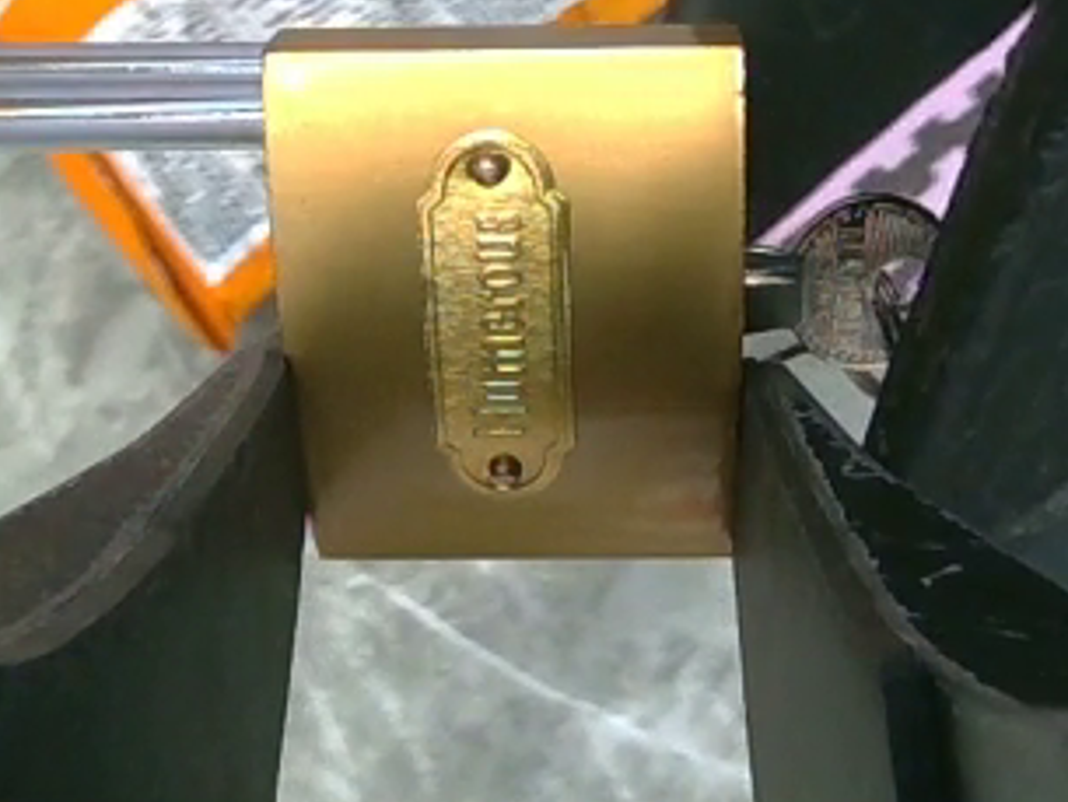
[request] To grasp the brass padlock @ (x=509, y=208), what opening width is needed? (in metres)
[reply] Just about 0.044m.
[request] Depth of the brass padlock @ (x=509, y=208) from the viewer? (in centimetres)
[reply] The brass padlock @ (x=509, y=208) sits about 12.8cm away.
